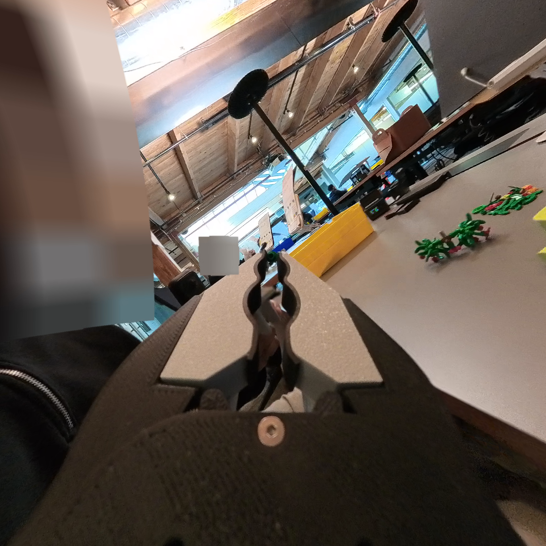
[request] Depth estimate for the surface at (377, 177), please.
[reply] 253.4 cm
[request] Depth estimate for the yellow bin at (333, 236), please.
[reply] 69.2 cm
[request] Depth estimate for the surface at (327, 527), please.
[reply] 3.8 cm
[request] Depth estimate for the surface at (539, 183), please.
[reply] 31.2 cm
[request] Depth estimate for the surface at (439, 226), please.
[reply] 41.4 cm
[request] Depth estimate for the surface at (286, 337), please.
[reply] 7.7 cm
